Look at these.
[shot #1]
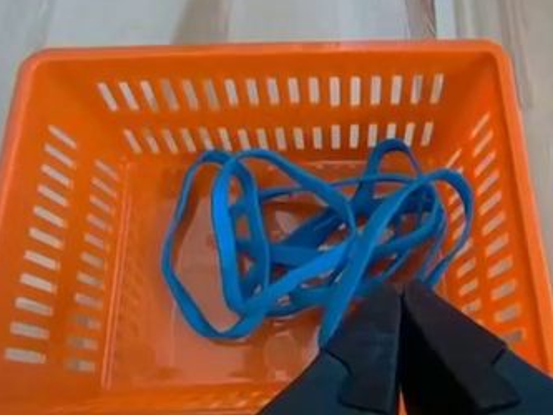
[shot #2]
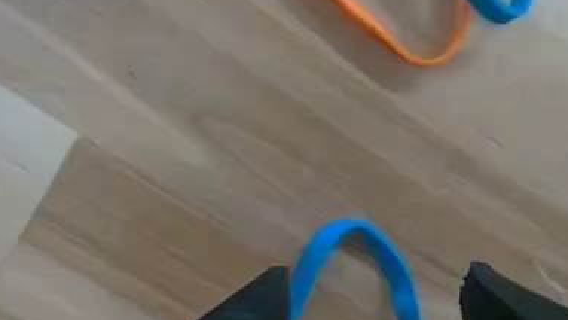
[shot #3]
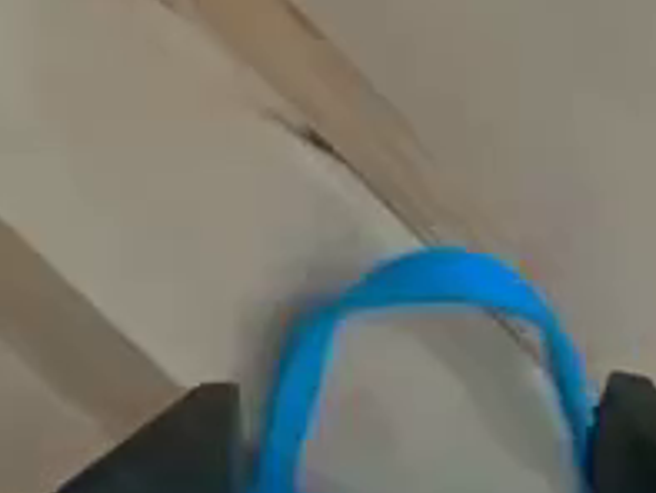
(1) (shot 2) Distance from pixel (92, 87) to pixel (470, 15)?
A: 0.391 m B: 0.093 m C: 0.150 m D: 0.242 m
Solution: B
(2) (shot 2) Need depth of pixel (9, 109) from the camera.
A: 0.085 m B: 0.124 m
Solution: B
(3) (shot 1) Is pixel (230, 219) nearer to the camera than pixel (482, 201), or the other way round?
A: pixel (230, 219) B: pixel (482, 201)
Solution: B
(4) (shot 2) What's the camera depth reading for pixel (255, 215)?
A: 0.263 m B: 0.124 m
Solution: B
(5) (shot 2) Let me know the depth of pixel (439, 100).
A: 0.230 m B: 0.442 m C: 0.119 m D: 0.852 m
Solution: C
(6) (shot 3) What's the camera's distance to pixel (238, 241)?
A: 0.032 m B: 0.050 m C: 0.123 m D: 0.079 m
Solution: C
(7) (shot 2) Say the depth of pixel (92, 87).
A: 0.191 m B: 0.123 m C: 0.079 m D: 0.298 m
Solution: B
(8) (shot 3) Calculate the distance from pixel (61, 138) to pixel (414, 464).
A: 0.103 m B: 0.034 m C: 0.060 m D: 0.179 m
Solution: C
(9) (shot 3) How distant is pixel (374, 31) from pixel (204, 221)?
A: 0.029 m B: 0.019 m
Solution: A
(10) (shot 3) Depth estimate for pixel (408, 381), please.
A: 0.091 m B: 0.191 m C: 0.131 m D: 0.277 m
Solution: C
